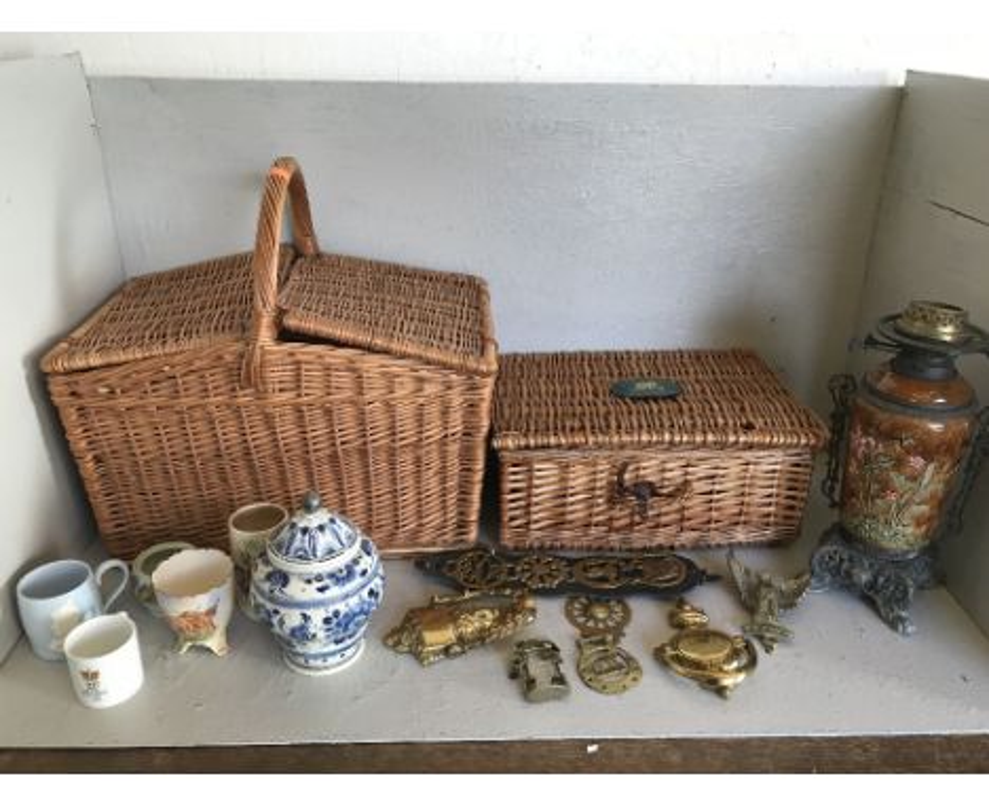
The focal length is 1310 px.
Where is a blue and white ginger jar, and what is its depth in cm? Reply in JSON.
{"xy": [318, 589], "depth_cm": 105.4}
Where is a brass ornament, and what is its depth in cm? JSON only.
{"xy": [567, 572], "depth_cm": 121.1}
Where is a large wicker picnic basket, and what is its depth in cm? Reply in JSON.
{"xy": [280, 392], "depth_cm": 113.8}
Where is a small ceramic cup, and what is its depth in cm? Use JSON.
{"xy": [62, 601], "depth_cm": 109.2}
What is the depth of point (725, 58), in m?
1.306
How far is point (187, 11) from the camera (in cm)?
128.2
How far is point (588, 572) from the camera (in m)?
1.211
